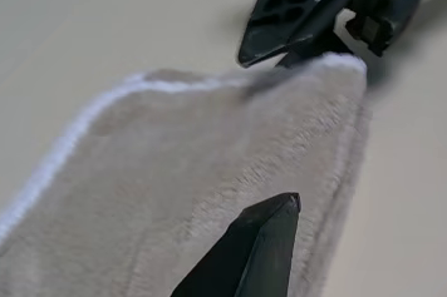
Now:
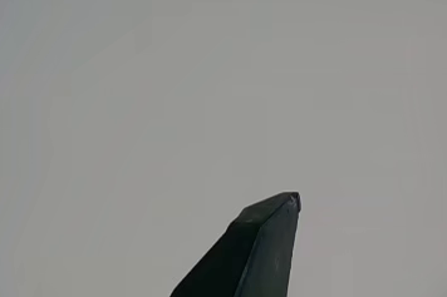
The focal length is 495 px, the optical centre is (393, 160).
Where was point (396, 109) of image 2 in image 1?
[439, 108]
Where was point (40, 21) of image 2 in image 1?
[139, 24]
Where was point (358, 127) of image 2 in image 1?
[402, 123]
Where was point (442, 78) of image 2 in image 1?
out of view
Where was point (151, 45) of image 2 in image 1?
[227, 46]
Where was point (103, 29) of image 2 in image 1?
[189, 31]
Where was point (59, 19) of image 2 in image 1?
[154, 22]
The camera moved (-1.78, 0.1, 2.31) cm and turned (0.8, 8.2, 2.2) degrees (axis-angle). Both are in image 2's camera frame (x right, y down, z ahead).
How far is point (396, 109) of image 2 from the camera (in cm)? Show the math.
Same point in image 1: (439, 108)
Lens distortion: small
Without the rotation = (439, 108) rotated by (-0.8, -8.2, -2.2) degrees = (366, 115)
Disparity in x = 366 − 396 = -30 px
Pixels from centre = 366 − 393 = -27 px
Depth = (focal length × move right − pixels from centre × move ahead) / disparity = (495 × (-1.78) − (-27) × 2.31) / (-30) = (-881.1 − (-62.37)) / (-30) = -818.73 / (-30) = 27.3 cm
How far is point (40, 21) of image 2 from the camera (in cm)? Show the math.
Same point in image 1: (139, 24)
Lens distortion: too large to triangulate
Depth ≈ 32.8 cm
